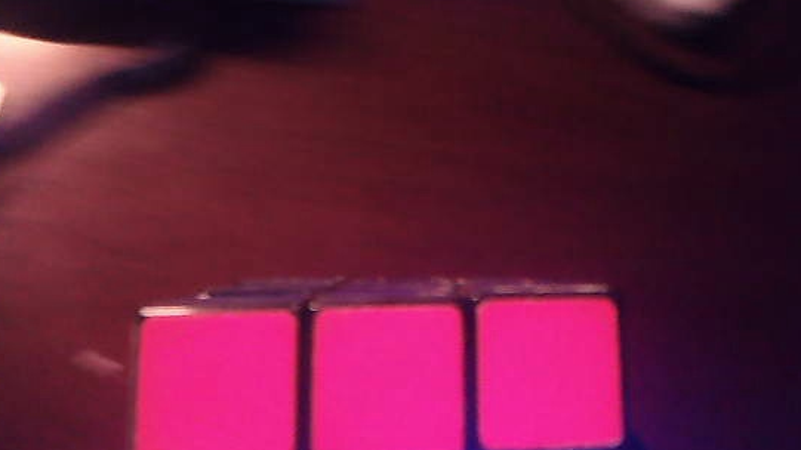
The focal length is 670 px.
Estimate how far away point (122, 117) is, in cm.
25.5
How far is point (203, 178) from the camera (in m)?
0.258
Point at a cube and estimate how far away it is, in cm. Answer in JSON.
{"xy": [387, 395], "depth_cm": 7.6}
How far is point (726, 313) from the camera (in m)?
0.312
